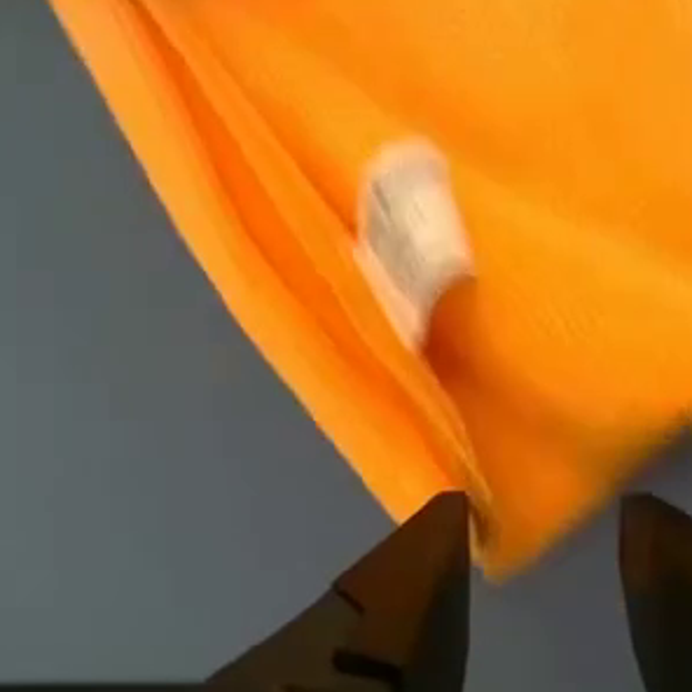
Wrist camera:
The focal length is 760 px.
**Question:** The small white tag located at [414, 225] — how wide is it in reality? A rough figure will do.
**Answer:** approximately 20 mm

